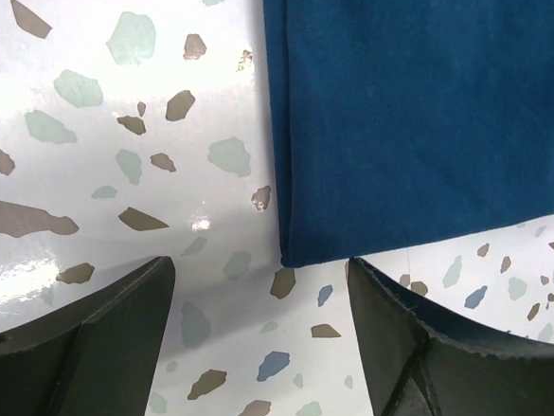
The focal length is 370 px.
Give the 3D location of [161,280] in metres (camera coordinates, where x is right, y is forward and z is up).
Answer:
(-0.041, 0.132, -0.026)

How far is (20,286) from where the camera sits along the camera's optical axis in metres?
0.13

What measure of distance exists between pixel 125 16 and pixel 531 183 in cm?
21.9

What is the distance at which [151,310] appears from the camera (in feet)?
0.40

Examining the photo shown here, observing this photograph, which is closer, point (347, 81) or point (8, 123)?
point (8, 123)

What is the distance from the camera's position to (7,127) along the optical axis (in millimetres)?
124

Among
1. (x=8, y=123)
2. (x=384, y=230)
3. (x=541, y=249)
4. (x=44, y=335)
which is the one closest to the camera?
(x=44, y=335)

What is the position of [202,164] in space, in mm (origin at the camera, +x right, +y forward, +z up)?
(-30, 150, 18)

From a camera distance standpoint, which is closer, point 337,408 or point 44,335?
point 44,335

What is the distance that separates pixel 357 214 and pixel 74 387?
12.6 centimetres

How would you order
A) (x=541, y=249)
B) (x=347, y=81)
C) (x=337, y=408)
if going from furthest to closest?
(x=541, y=249) → (x=337, y=408) → (x=347, y=81)

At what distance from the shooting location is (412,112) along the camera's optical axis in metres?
0.17

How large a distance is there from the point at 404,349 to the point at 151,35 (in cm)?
13.3

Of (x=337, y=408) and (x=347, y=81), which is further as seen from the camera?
(x=337, y=408)

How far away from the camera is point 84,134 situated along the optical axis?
13.3cm

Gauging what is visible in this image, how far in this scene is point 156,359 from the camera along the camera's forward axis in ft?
0.42

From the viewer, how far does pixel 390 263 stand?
196mm

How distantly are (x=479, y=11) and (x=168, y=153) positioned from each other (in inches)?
6.31

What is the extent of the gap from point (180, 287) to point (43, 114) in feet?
0.27

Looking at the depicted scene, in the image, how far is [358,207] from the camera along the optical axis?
0.552 feet

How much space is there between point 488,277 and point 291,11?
193mm

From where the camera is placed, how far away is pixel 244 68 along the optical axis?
0.15m

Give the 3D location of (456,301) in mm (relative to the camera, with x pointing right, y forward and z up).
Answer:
(108, 220, -56)
